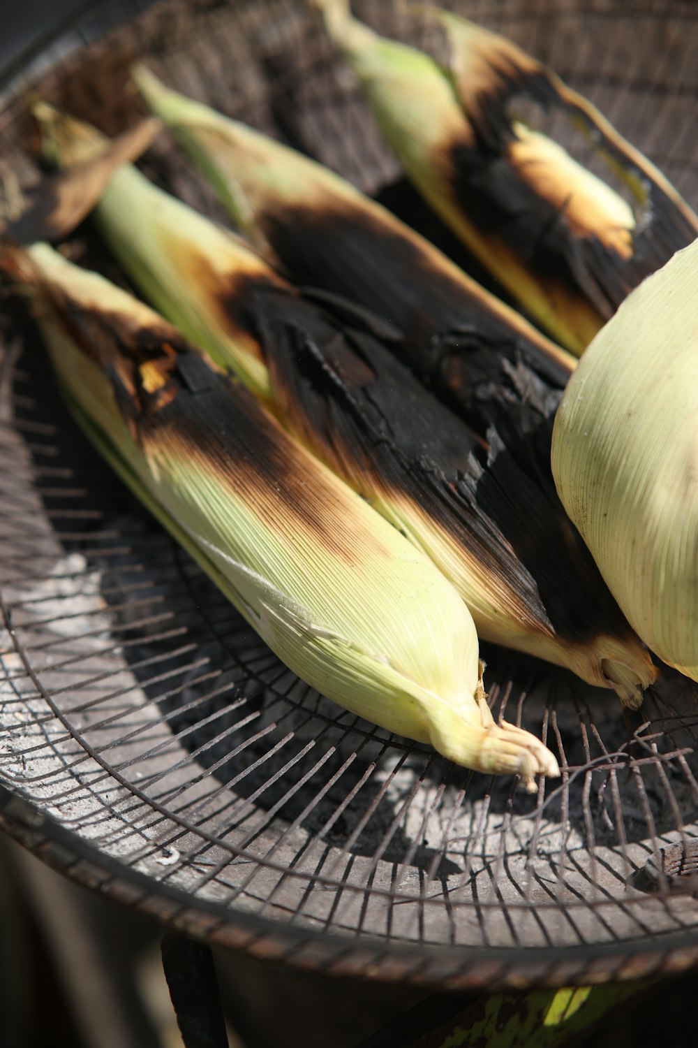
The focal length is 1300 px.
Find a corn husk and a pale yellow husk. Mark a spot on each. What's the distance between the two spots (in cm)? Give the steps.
Corn husk: pixel (383, 434), depth ≈ 38.9 cm
Pale yellow husk: pixel (299, 576), depth ≈ 36.3 cm
Difference in the image plane ≈ 4.8 cm
Depth difference = 38.9 - 36.3 = 2.6 cm
Total distance = √(difference in the image plane² + depth difference²) = √(4.8² + 2.6²) = 5.5 cm
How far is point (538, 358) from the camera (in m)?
0.40
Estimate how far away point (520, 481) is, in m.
0.38
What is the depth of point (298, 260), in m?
0.45
